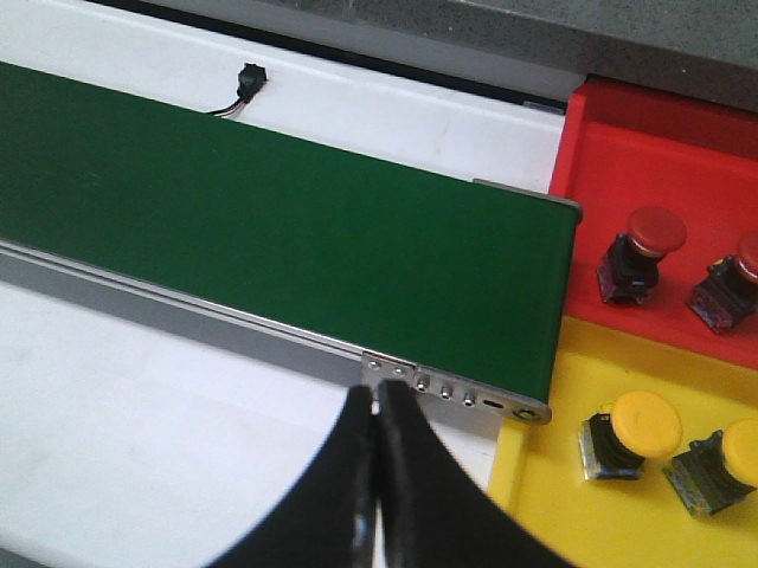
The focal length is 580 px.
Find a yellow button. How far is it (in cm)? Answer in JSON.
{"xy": [646, 423], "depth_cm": 31.6}
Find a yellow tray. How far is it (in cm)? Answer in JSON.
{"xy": [601, 523], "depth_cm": 35.5}
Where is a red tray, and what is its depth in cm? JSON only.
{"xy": [637, 147], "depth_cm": 52.7}
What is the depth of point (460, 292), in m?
0.37
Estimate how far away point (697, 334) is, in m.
0.42
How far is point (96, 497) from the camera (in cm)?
36.1
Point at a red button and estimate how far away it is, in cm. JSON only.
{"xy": [656, 227], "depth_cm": 38.3}
